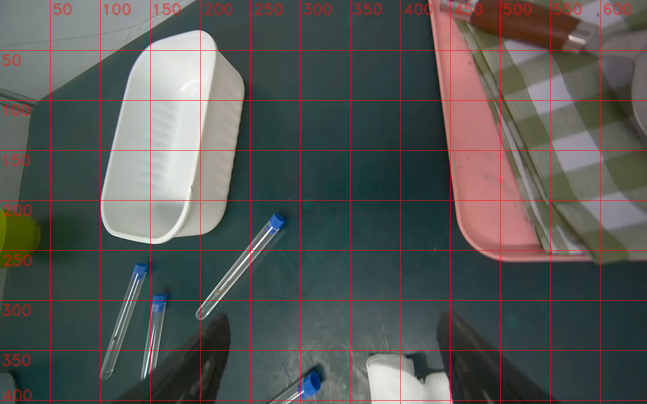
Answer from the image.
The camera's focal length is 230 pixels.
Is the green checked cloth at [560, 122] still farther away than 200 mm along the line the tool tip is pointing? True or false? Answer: False
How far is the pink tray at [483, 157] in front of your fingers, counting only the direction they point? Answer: About 134 mm
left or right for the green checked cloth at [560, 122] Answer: Right
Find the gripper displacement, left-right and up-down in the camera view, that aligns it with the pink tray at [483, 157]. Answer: Right 134 mm and up 27 mm
